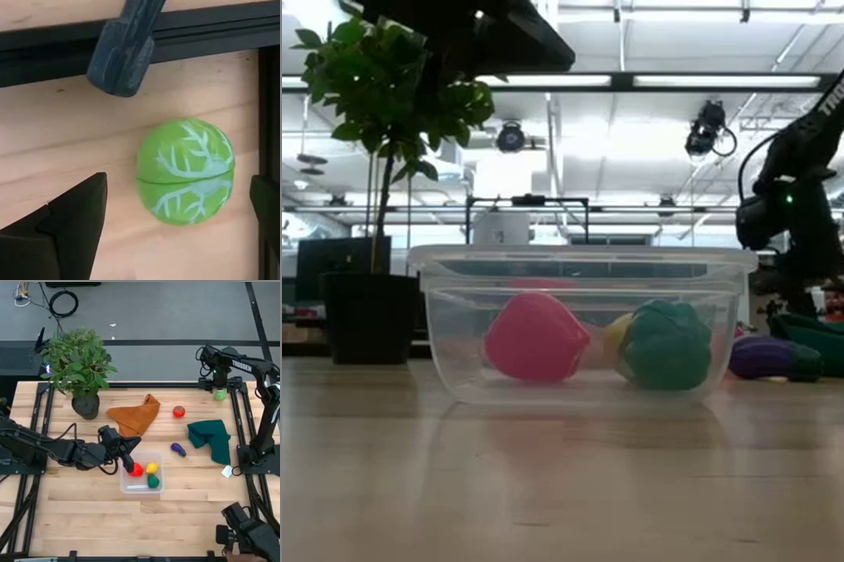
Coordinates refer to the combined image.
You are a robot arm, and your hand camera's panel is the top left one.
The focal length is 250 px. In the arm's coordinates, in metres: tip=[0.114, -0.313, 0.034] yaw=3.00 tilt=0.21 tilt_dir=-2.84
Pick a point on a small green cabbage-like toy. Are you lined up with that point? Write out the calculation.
Small green cabbage-like toy: pixel (184, 171)
Going straight down, the gripper lands at: (177, 184)
Offset right in the image ≈ 0.003 m
Offset up in the image ≈ 0.006 m
Image right, in the arm's axes = (cos(yaw), sin(yaw)) = (cos(3.00), sin(3.00)) = (-0.990, 0.141)
Image up, in the arm's axes = (-sin(yaw), cos(yaw)) = (-0.141, -0.990)
Move = offset right × image right + offset up × image up = 0.003 × (-0.990, 0.141) + 0.006 × (-0.141, -0.990) = (-0.004, -0.006) m
New position = tip + move = (0.114, -0.313) + (-0.004, -0.006) = (0.110, -0.319) m
Length of the move = √((-0.004)² + (-0.006)²) = 0.007 m
Lined up (within 0.02 m)? 0.007 < 0.02, so yes
